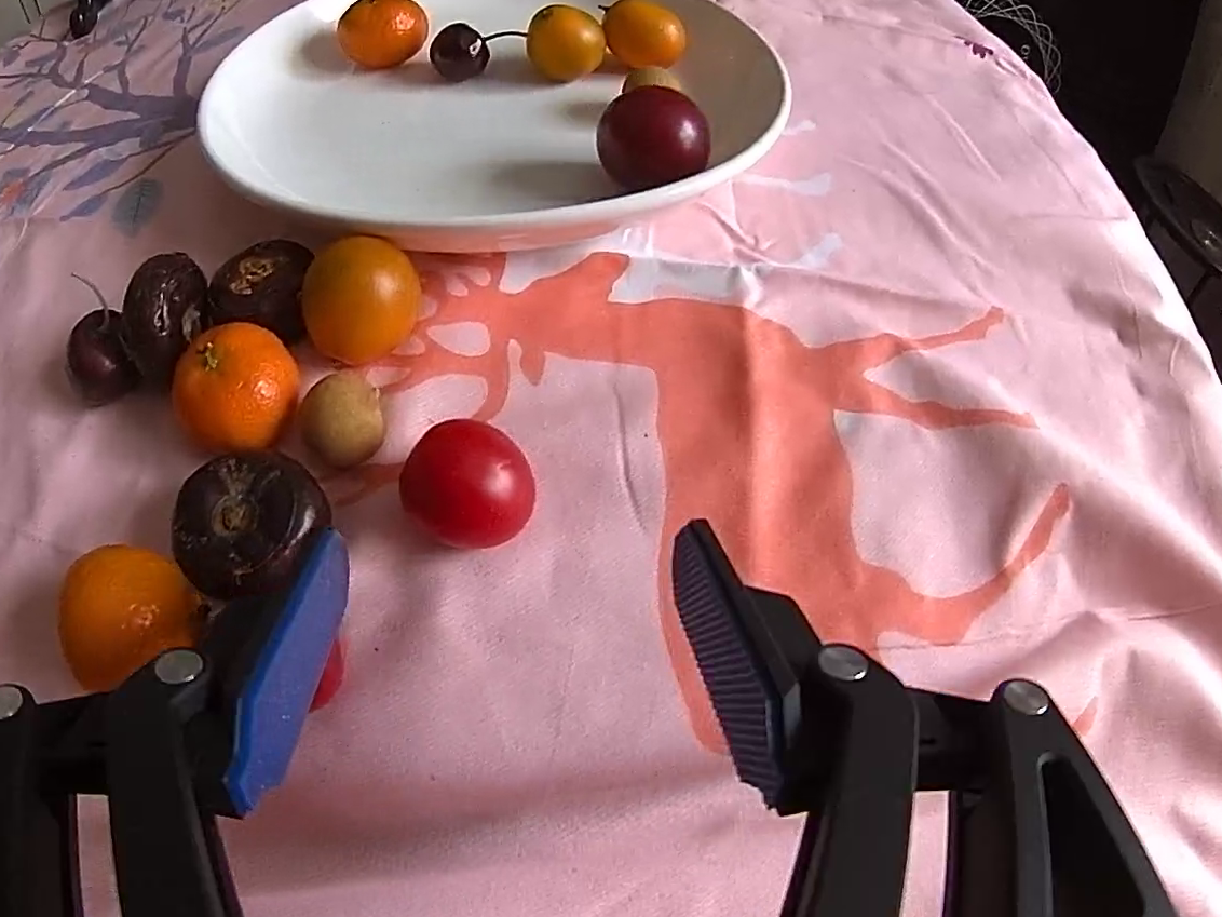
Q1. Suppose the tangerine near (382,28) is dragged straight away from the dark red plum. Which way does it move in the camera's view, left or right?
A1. left

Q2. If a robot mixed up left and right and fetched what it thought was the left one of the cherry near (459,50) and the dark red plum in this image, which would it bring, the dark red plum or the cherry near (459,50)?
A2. the dark red plum

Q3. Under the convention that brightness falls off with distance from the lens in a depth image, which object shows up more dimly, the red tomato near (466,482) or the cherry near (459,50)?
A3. the cherry

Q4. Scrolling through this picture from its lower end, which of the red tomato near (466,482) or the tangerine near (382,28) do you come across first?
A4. the red tomato

